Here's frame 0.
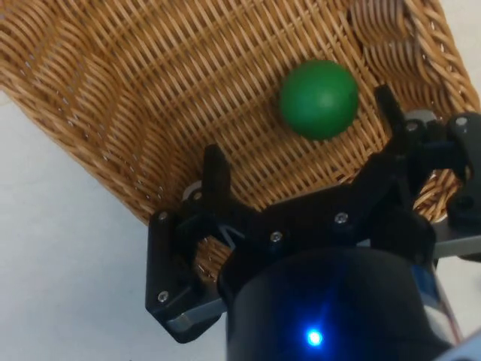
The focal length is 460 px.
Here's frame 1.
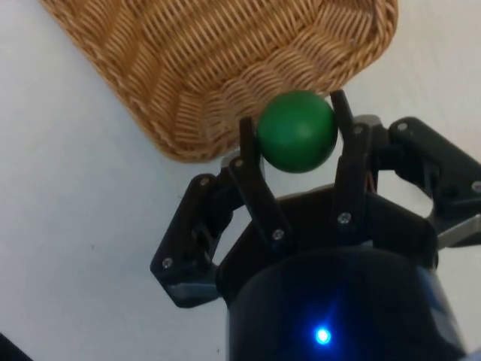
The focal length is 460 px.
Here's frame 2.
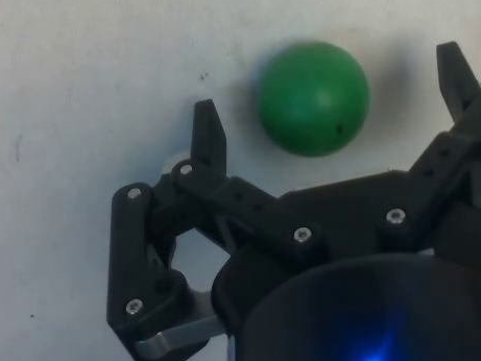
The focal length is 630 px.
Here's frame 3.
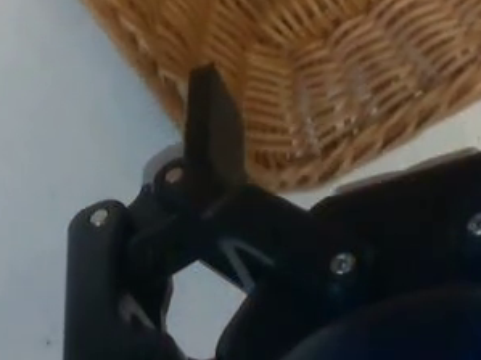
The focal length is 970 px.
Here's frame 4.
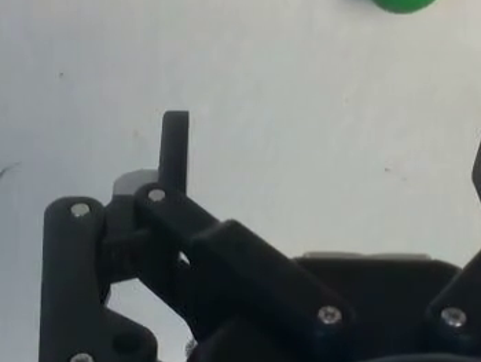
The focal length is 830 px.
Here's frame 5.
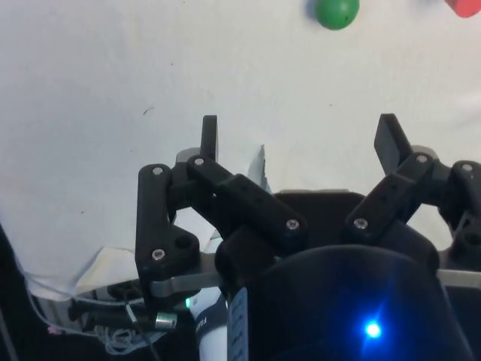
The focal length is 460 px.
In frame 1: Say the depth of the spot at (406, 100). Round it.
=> Looks like 40 cm.
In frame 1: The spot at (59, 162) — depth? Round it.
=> 42 cm, roughly.
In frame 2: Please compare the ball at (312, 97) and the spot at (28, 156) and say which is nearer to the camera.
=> The ball at (312, 97) is closest.
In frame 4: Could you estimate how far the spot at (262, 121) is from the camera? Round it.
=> 48 cm from the camera.
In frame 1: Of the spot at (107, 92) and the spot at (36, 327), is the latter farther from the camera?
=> Yes.
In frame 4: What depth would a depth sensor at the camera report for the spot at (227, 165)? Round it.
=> The camera is 49 cm from the spot at (227, 165).
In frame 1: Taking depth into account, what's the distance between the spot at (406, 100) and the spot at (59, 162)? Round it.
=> About 32 cm.
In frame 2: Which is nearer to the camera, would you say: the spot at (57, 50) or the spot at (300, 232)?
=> The spot at (300, 232) is the nearer one.
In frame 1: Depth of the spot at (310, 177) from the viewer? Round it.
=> Roughly 44 cm.
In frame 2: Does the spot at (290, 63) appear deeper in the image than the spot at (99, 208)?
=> No.
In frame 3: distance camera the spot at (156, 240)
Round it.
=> The spot at (156, 240) sits about 18 cm away.
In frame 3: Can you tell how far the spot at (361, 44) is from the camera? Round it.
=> Roughly 37 cm from the viewpoint.
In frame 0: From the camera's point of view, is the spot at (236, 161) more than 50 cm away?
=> No.
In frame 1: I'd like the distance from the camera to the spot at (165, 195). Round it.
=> Approximately 45 cm.
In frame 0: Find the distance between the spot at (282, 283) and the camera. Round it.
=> Somewhere near 12 cm.
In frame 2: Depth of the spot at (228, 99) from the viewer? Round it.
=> It's 26 cm away.
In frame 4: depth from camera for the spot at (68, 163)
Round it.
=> It's roughly 48 cm from the lens.
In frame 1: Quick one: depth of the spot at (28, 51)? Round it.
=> 36 cm, roughly.
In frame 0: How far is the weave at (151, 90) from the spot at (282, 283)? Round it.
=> Best guess: 19 cm.
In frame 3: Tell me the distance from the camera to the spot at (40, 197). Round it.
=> 45 cm.
